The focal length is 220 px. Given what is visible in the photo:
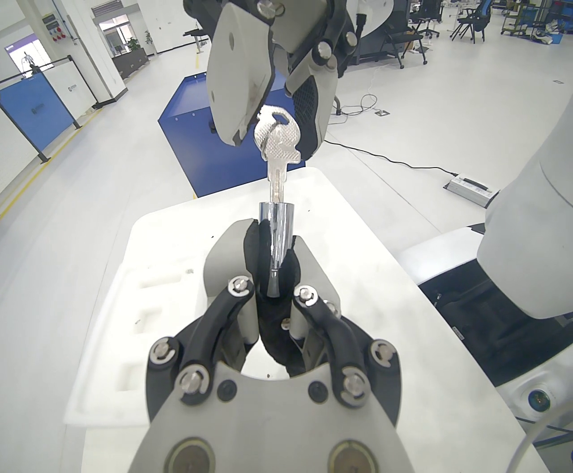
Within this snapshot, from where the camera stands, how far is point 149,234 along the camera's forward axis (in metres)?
0.589

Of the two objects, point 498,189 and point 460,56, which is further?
point 460,56

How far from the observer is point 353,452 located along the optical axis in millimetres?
47

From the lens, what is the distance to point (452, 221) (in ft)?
3.963

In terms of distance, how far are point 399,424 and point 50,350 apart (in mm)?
1614

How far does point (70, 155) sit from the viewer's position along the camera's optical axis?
2.915 meters

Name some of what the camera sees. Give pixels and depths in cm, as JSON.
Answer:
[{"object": "lock", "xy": [277, 222], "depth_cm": 11.3}]

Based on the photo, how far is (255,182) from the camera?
68.0 centimetres

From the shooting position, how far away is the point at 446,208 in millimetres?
1276

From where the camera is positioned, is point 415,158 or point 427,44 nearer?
point 415,158

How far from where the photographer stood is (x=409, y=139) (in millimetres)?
1810

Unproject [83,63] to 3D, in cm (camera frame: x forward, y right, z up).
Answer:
(409.2, -406.2, 375.0)

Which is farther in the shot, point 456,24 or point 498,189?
point 456,24

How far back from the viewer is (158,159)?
2289 millimetres

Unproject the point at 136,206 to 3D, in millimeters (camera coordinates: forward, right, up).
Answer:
(1772, -1158, 285)

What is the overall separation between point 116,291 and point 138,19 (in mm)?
8384

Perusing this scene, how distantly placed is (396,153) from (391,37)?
2574 mm

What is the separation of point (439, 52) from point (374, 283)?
5.236 metres
